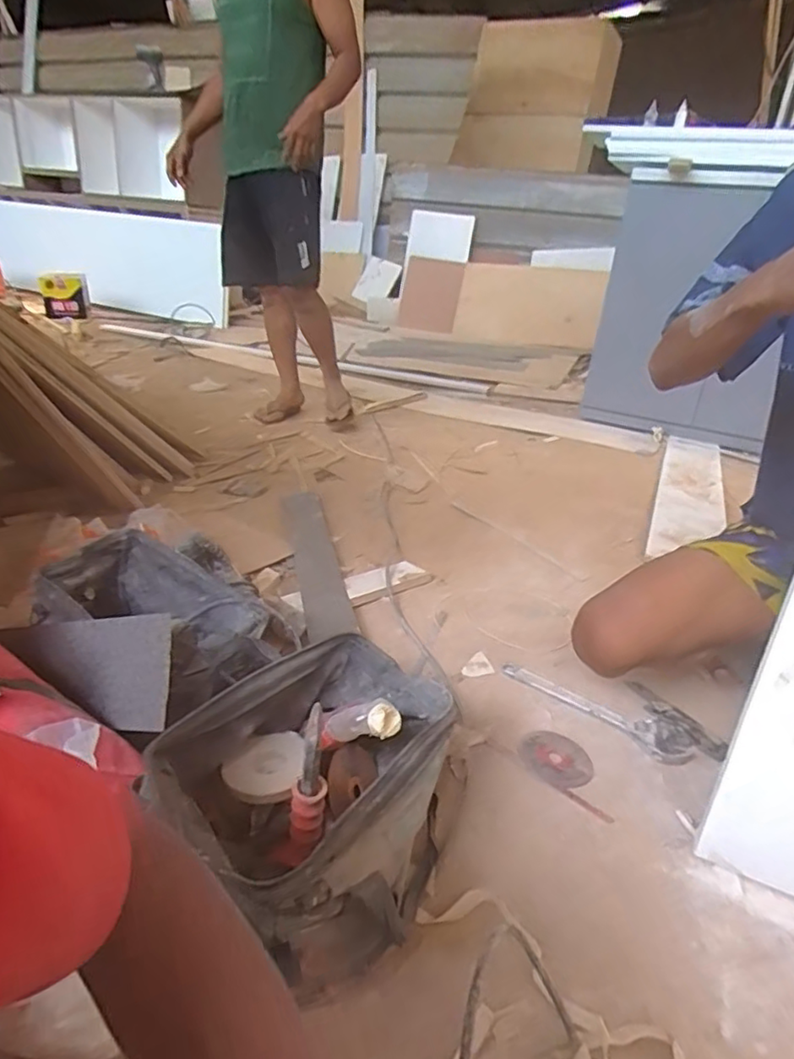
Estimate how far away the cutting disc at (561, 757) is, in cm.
83.2
